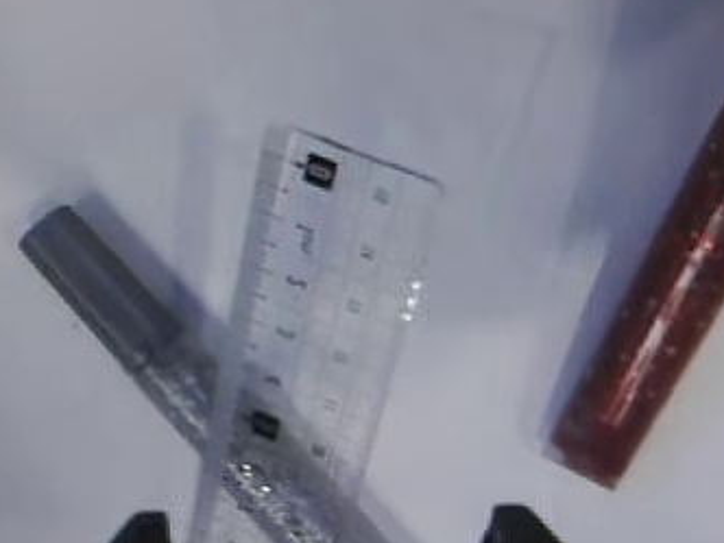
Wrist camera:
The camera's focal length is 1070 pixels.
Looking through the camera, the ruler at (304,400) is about 0.21 m away.
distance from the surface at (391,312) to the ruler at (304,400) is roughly 0.03 m
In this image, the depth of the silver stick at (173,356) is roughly 0.20 m.
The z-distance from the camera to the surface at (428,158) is 0.19 m.
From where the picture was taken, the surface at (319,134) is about 0.19 m away.
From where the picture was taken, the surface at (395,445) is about 0.21 m away.
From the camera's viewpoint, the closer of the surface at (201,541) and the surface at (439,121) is the surface at (439,121).
